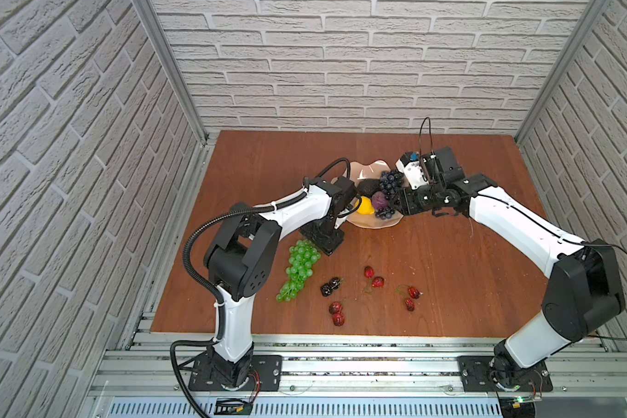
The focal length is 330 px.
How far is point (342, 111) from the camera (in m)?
1.20
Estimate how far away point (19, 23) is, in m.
0.55
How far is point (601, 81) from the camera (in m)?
0.89
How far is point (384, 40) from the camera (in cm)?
99.9
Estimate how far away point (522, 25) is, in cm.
96.8
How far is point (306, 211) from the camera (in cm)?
63.3
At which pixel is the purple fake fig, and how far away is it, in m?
(379, 200), 1.001 m
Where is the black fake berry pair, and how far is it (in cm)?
(326, 289), 86.0 cm
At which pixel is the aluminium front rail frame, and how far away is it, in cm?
(324, 379), 74.8 cm
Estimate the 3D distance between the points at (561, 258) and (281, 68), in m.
0.91
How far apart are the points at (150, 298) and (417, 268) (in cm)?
72.7
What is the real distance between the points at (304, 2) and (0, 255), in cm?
82.7
